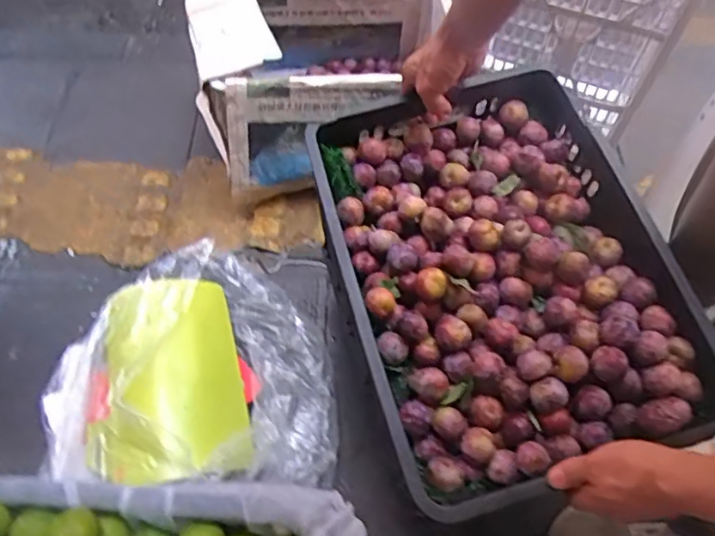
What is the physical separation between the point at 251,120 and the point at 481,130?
1.419 feet

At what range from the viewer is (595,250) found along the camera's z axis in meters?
0.699

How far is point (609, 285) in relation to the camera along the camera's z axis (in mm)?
653

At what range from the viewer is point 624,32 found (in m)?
1.006

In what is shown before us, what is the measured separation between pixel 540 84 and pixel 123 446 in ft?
2.488

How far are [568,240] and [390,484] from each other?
449 mm

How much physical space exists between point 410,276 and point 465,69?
0.803 feet

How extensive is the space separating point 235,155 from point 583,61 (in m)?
0.655

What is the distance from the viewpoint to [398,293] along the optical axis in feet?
2.242

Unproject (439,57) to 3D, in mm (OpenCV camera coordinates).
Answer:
(91, -234, 651)

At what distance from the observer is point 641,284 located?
2.159ft

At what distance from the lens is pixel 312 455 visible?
91.6 centimetres

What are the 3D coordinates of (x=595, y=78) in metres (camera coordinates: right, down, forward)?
(0.440, -0.350, 1.089)

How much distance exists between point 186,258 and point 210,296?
79 millimetres

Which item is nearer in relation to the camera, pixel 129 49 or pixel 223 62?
pixel 223 62

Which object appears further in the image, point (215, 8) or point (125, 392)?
point (215, 8)

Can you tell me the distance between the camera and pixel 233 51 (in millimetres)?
1052

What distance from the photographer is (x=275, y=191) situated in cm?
116.5

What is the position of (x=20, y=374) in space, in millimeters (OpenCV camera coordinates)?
(-587, 186, 1009)

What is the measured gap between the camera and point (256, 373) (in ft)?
3.079

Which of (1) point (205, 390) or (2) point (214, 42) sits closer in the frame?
(1) point (205, 390)

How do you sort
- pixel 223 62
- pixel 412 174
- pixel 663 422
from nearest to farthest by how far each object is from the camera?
pixel 663 422, pixel 412 174, pixel 223 62

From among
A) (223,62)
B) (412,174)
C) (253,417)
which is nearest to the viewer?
(412,174)
